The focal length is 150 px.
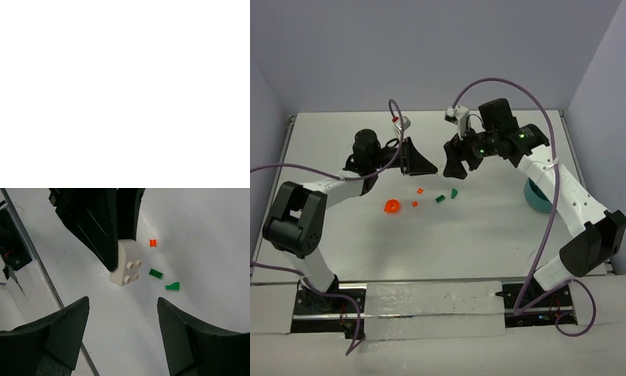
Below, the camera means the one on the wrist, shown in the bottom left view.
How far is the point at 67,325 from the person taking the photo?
98 mm

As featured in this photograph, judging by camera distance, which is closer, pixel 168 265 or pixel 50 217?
pixel 168 265

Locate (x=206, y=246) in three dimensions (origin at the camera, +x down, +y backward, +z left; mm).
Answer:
(-83, -361, -185)

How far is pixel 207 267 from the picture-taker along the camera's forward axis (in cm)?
36.0

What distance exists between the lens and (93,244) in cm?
16.8

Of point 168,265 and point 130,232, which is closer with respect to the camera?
point 130,232

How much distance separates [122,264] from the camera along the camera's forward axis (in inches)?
6.37

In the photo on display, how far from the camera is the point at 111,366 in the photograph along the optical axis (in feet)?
1.355

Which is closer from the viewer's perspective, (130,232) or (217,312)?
(130,232)

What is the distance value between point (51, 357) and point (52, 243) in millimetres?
449

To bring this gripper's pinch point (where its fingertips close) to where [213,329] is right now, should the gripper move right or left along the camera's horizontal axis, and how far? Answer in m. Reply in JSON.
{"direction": "right", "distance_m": 0.046}

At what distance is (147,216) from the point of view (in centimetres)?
39.3

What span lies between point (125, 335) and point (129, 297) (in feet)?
0.337

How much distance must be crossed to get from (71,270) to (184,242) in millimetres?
316

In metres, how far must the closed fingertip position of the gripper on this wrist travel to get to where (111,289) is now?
0.267

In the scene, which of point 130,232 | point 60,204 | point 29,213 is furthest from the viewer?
point 29,213

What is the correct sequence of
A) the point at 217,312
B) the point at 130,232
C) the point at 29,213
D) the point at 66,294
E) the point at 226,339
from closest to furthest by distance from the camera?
the point at 226,339 → the point at 130,232 → the point at 217,312 → the point at 66,294 → the point at 29,213

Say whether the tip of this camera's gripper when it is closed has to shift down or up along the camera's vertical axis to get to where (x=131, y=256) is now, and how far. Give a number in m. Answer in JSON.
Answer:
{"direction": "up", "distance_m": 0.045}

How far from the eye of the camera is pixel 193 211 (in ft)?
1.207

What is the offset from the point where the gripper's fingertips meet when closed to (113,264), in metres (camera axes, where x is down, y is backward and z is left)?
(-0.036, -0.015, 0.011)

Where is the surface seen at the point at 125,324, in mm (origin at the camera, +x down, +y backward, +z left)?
(112, -405, 8)

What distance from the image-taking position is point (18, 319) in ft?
1.600

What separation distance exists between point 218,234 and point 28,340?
40.9cm

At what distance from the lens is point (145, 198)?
0.394 metres

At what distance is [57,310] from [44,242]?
0.210 meters

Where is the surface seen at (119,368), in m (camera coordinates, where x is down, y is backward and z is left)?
(0.232, -0.407, 0.023)

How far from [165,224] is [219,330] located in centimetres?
35.4
